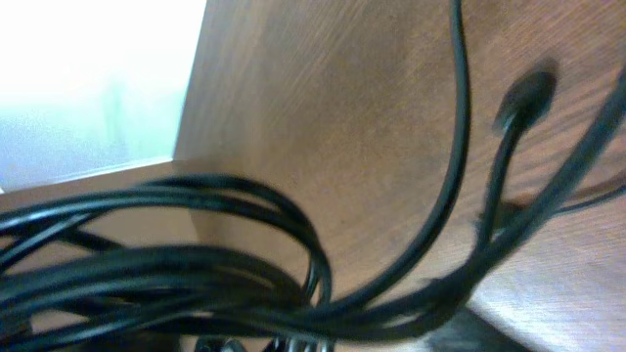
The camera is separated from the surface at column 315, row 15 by 28.6 centimetres.
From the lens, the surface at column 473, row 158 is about 19.5 centimetres away.
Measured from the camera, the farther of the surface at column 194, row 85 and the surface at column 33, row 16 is the surface at column 194, row 85.
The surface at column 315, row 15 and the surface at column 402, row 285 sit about 24.9 centimetres from each other.
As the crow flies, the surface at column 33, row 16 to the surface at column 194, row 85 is 24.7 centimetres.
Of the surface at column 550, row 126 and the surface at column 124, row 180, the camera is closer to the surface at column 550, row 126.
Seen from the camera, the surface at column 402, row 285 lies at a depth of 26.6 centimetres.
